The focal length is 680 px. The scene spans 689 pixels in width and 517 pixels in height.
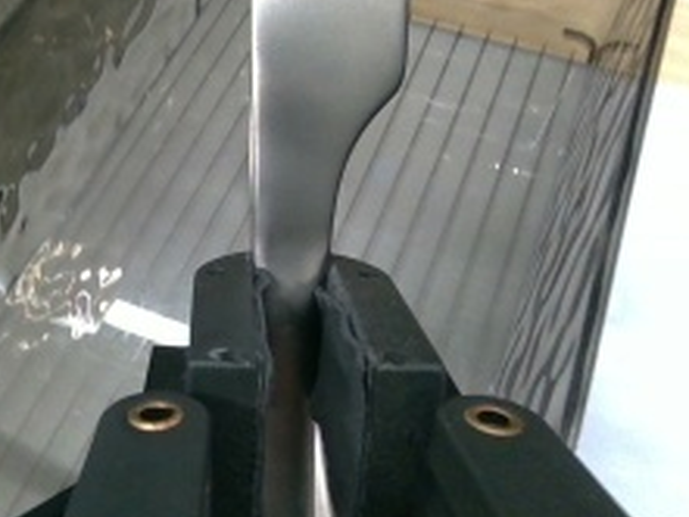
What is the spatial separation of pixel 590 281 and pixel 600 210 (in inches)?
0.86

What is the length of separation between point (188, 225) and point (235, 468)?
15.9 cm

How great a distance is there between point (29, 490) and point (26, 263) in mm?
73

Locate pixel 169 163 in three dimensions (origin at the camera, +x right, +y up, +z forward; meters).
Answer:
(-0.062, 0.034, 0.233)

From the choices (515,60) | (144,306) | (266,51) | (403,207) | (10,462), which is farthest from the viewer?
(515,60)

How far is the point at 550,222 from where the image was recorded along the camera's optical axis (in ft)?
0.769

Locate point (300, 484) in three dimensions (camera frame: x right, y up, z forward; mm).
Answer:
(-6, -30, 91)

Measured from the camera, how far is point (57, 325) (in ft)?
0.662

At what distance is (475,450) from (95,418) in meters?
0.153

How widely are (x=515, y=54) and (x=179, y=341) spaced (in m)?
0.166

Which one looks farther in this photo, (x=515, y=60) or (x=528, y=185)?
(x=515, y=60)

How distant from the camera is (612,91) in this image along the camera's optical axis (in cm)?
20.1

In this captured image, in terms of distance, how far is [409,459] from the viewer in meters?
0.074

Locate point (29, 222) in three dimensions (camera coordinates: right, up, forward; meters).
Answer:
(-0.100, 0.011, 0.202)

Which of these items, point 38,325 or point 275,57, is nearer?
point 275,57

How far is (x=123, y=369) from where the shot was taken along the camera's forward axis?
0.647 ft

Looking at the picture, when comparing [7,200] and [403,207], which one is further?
[403,207]

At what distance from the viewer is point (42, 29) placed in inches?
7.05

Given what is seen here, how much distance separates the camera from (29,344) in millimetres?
198

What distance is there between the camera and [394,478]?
75 millimetres

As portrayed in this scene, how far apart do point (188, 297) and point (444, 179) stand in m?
0.095

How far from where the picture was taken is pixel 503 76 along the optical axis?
0.865 ft

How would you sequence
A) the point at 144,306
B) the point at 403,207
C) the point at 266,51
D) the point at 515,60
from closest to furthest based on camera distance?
1. the point at 266,51
2. the point at 144,306
3. the point at 403,207
4. the point at 515,60
